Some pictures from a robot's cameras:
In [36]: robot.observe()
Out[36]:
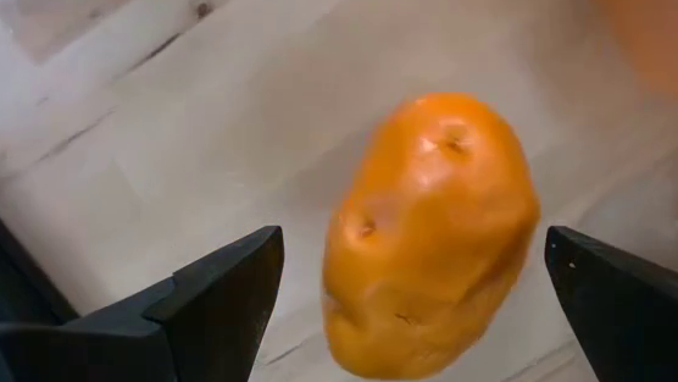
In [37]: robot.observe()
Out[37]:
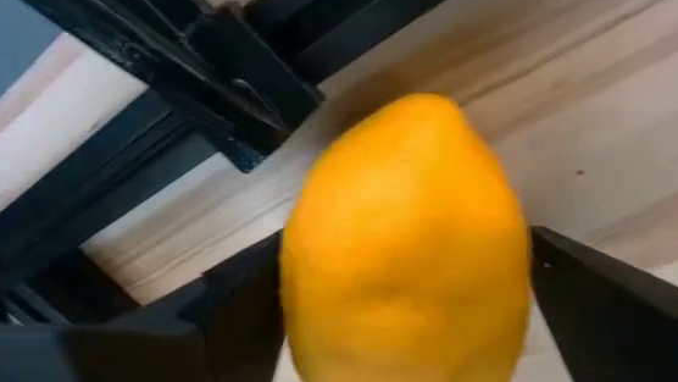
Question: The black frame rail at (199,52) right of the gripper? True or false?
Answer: False.

